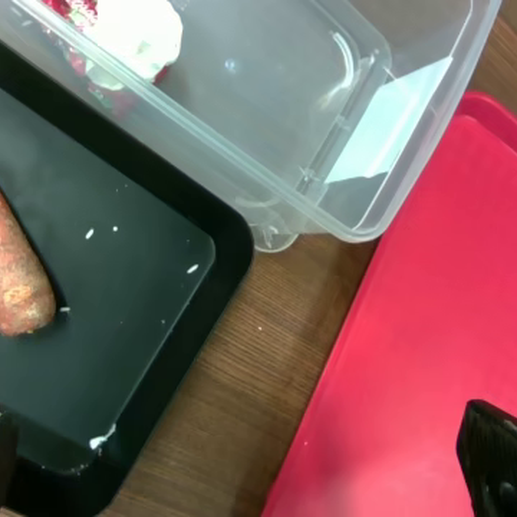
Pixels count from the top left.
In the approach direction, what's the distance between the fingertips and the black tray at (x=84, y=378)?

Approximately 14.2 centimetres.

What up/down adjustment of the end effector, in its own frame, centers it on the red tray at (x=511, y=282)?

It's 11.7 centimetres down in the gripper's frame.

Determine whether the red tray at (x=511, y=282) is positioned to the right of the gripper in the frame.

Yes

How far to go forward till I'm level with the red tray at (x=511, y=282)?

Roughly 27.2 centimetres ahead of the tips.

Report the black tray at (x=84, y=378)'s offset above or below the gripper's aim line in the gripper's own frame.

Go 10.9 centimetres down.

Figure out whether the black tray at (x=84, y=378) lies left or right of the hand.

Looks like left.

